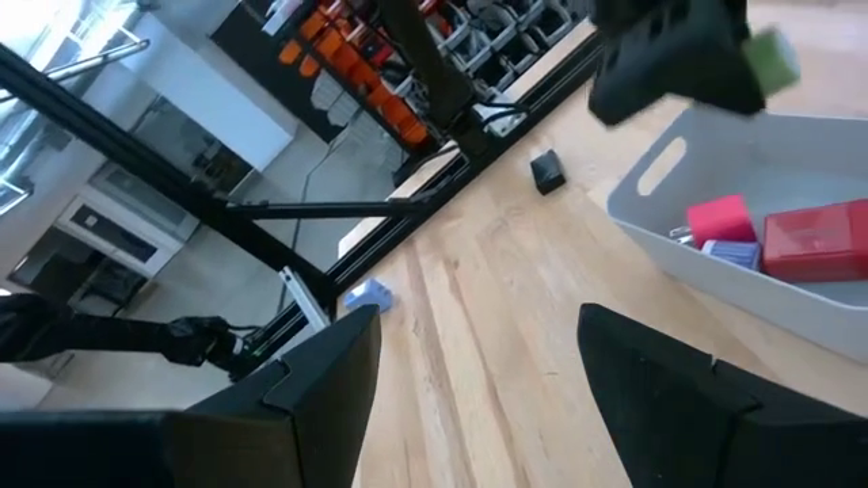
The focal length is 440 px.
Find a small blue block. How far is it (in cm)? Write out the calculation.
Pixel: (369, 293)
Endpoints: (349, 292), (392, 297)
Apparent size = √((392 - 349)² + (297 - 292)²) = 43 px
Real size ≈ 6.4 cm
Distance = focal length · real size / apparent size = 440 · 6.4 / 43 = 65.5 cm
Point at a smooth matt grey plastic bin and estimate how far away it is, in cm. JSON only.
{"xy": [788, 160], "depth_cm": 34.3}
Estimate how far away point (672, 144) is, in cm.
41.2
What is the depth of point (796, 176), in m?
0.341
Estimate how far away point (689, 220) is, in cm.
34.3
